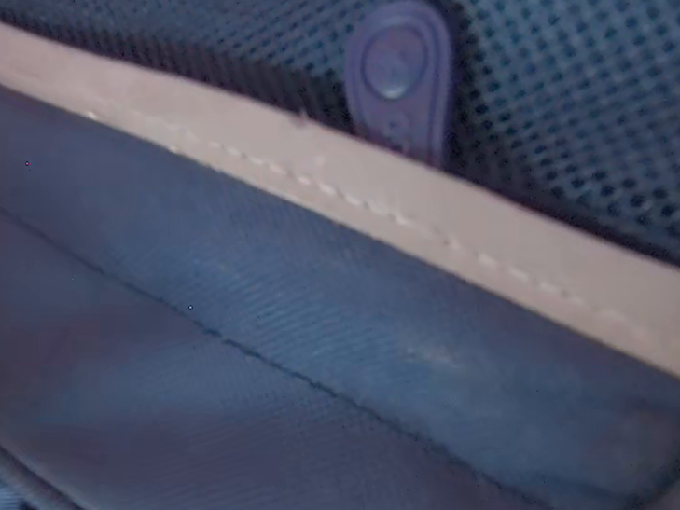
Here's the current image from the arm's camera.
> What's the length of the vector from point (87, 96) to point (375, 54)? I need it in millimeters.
approx. 45 mm
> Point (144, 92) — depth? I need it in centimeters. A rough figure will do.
approx. 9 cm
